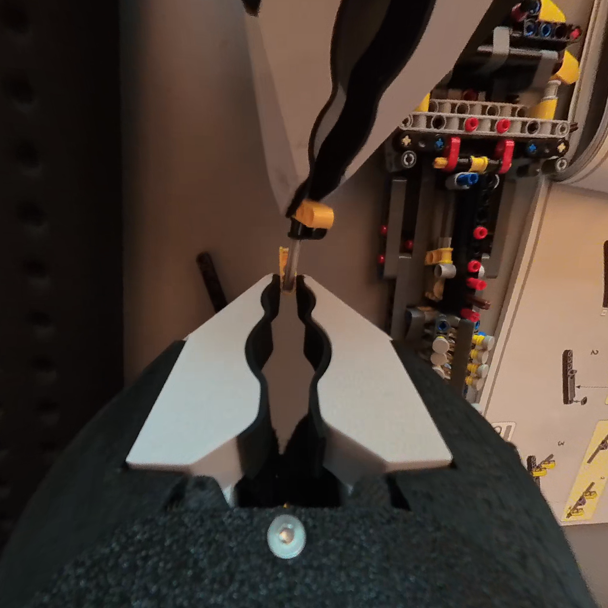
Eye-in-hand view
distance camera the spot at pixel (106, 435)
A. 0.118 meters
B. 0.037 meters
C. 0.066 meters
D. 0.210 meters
C

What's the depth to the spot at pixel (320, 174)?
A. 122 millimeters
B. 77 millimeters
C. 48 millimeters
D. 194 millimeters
A

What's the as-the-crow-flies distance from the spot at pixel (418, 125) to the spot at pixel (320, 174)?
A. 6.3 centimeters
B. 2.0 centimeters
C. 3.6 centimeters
A

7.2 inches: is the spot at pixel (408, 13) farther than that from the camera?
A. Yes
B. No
B

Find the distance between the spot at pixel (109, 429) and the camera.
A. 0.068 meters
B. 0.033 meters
A

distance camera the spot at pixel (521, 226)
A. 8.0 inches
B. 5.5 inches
A

